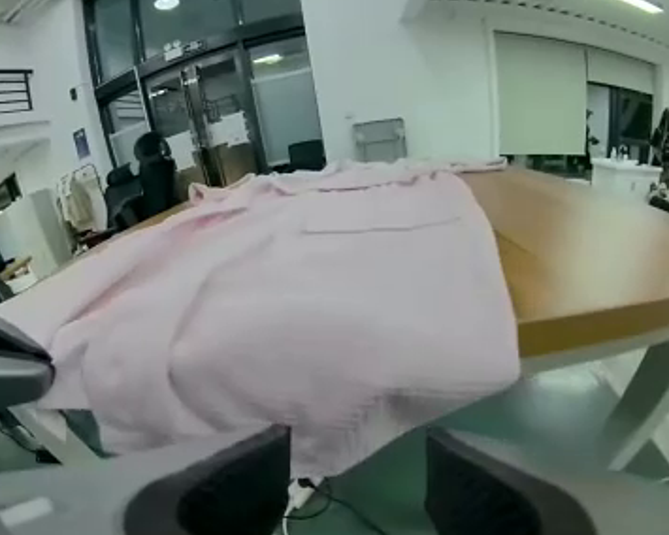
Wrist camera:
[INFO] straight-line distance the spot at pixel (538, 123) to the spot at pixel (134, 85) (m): 6.2
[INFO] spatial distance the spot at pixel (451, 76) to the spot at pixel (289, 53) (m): 2.3
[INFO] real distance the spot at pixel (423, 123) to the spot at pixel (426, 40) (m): 1.1
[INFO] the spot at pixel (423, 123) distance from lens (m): 3.5
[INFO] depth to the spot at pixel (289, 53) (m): 3.6
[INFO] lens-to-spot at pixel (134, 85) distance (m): 3.7
